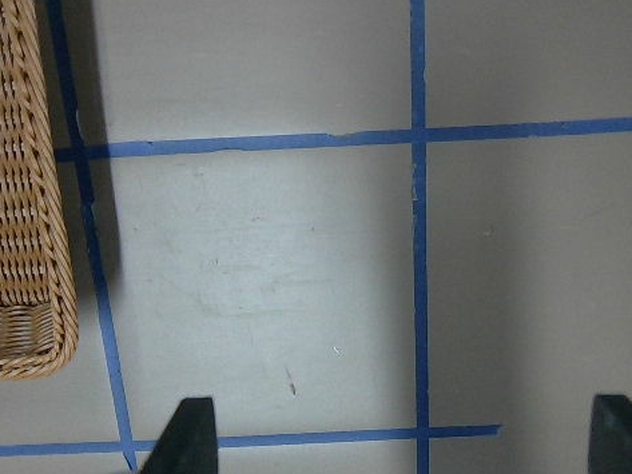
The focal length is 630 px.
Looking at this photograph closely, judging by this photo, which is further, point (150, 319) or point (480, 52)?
point (150, 319)

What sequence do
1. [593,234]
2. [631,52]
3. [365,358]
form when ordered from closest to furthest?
[631,52] → [593,234] → [365,358]

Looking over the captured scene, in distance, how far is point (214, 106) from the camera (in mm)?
435

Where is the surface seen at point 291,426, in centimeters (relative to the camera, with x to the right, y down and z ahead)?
(-1.9, 15.1, 49.4)

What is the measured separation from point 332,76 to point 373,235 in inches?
4.50

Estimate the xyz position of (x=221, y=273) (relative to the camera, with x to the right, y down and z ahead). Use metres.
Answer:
(-0.069, 0.027, 0.464)

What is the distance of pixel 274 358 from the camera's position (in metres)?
0.480

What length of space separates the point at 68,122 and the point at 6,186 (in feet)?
0.198

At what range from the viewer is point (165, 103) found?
1.430ft

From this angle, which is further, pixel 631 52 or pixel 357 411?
pixel 357 411

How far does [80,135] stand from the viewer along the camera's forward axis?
44.4cm

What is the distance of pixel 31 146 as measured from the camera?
39.3 cm

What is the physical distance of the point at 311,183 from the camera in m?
0.444

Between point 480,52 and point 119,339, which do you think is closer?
point 480,52

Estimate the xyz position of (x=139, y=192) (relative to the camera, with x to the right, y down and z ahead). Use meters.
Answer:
(-0.124, -0.031, 0.452)

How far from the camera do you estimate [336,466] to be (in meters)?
0.501

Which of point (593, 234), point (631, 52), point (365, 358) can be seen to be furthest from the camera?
point (365, 358)

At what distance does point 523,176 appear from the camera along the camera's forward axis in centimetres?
43.5

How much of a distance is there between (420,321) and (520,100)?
17.4cm

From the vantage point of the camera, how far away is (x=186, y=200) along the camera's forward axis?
1.483 ft

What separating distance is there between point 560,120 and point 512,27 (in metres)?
0.071

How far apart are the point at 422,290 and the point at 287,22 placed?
21.0 cm

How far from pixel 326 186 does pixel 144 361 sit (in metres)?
0.195
